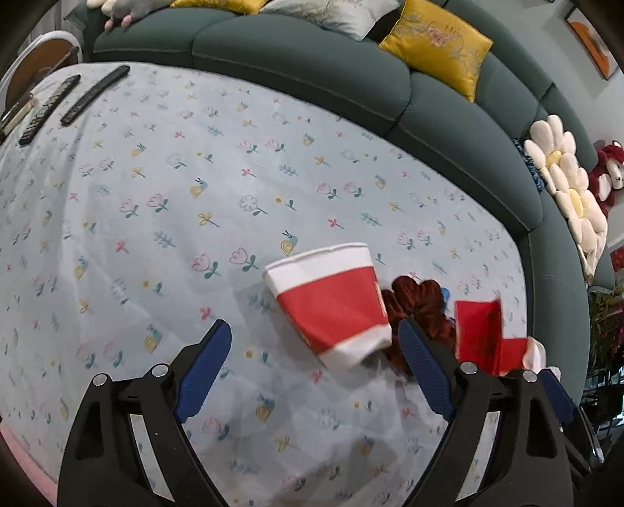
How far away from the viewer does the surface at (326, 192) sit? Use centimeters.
23.2cm
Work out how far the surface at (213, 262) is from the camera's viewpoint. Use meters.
0.175m
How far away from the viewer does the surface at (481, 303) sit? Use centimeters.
19.1cm
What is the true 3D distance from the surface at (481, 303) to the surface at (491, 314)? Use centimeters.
1.6cm
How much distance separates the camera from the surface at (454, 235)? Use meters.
0.269m
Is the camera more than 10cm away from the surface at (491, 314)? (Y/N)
Y
